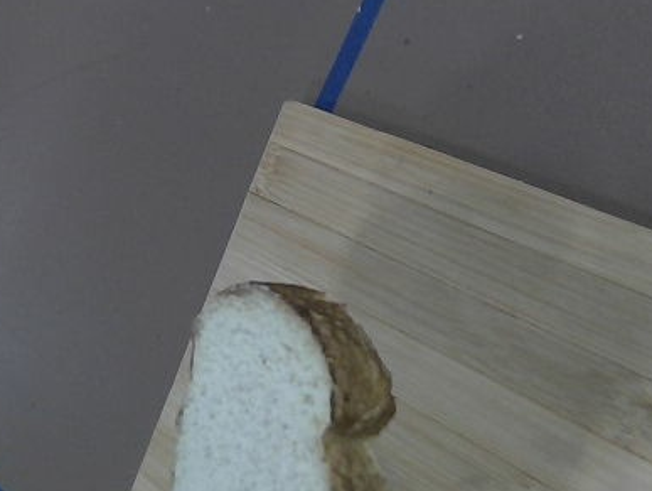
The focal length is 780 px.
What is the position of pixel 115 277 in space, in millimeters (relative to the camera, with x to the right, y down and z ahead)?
(-108, 16, 393)

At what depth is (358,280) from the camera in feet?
1.001

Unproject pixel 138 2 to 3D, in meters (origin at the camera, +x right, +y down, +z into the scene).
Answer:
(-0.098, -0.127, 0.406)

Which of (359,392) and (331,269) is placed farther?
(331,269)

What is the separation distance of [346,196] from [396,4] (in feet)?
0.277

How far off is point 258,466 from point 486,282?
0.144 metres

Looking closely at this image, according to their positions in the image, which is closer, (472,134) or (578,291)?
(578,291)

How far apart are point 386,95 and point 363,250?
0.222ft

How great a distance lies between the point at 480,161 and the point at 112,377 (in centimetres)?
21.1

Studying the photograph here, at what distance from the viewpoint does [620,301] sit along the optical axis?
0.840 ft

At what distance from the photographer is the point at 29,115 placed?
1.454 ft

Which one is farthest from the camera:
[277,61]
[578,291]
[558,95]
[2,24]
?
[2,24]

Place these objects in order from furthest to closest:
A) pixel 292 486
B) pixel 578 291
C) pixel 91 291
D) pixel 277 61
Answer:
pixel 91 291, pixel 277 61, pixel 578 291, pixel 292 486

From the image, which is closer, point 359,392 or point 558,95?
point 359,392

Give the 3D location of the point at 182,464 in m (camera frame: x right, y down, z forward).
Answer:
(-0.032, 0.049, 0.169)

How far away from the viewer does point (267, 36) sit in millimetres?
361

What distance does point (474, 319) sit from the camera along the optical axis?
279mm

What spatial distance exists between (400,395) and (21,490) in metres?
0.242

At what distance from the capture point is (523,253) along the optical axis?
0.274 metres

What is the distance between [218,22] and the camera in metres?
0.377

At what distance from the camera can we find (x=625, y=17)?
0.924 ft

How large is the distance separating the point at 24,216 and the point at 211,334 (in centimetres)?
30.6

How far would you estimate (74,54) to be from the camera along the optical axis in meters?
0.428
